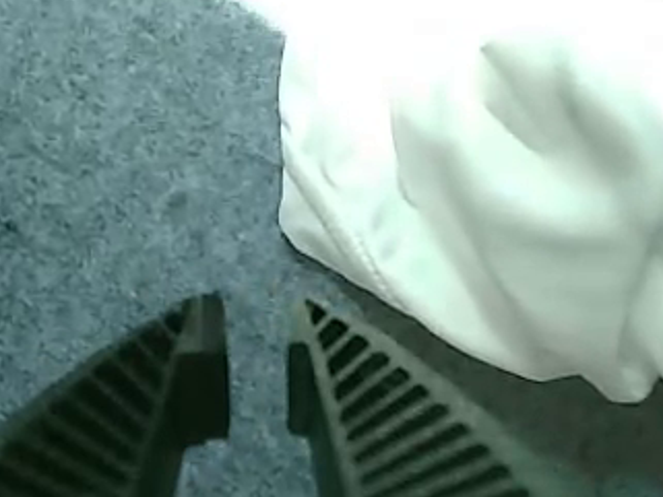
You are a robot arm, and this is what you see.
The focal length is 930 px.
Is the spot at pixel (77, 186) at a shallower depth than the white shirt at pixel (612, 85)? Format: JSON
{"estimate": false}
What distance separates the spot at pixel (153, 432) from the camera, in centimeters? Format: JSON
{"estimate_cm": 10.4}
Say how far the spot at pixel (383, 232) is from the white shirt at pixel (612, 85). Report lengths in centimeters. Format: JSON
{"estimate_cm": 8.3}
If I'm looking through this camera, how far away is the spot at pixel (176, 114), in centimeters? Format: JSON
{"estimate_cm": 29.2}
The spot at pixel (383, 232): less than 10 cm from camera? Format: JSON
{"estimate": false}
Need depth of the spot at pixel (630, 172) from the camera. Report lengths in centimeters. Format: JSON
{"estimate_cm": 20.5}
